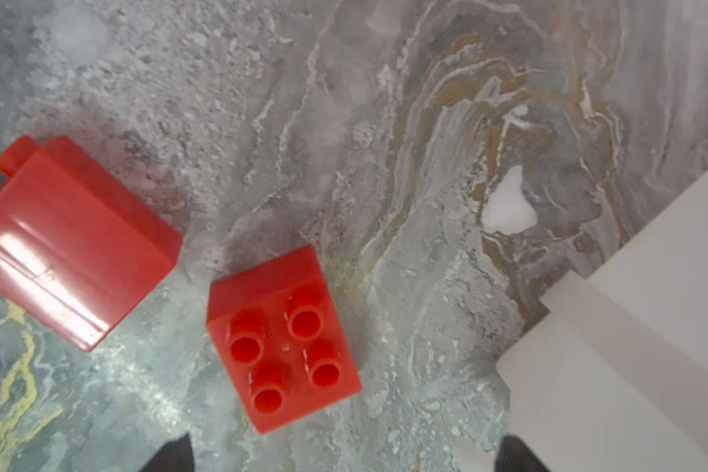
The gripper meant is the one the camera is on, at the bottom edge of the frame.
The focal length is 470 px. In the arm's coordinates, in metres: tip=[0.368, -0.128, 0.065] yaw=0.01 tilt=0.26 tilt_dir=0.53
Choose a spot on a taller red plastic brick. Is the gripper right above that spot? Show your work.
Taller red plastic brick: at (63, 243)
Where the gripper would land: (314, 364)
Offset right in the picture ≈ -0.056 m
Offset up in the picture ≈ 0.034 m
Picture right, in the arm's axes = (cos(yaw), sin(yaw)) = (cos(0.01), sin(0.01)) = (1.000, 0.010)
Picture up, in the arm's axes = (-sin(yaw), cos(yaw)) = (-0.010, 1.000)
Move = offset right * picture right + offset up * picture up = -0.056 * (1.000, 0.010) + 0.034 * (-0.010, 1.000) = (-0.056, 0.033) m
Goal = tip + move = (0.368, -0.128) + (-0.056, 0.033) = (0.312, -0.095) m
Distance to move = sqrt((-0.056)^2 + 0.033^2) = 0.065 m
Lined up (within 0.02 m)? 0.065 >= 0.02, so no
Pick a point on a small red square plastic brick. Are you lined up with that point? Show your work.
Small red square plastic brick: at (282, 340)
Where the gripper would land: (314, 364)
Offset right in the picture ≈ -0.007 m
Offset up in the picture ≈ 0.005 m
Picture right, in the arm's axes = (cos(yaw), sin(yaw)) = (cos(0.01), sin(0.01)) = (1.000, 0.010)
Picture up, in the arm's axes = (-sin(yaw), cos(yaw)) = (-0.010, 1.000)
Move = offset right * picture right + offset up * picture up = -0.007 * (1.000, 0.010) + 0.005 * (-0.010, 1.000) = (-0.007, 0.005) m
Goal = tip + move = (0.368, -0.128) + (-0.007, 0.005) = (0.361, -0.123) m
Distance to move = sqrt((-0.007)^2 + 0.005^2) = 0.009 m
Lined up (within 0.02 m)? 0.009 < 0.02, so yes
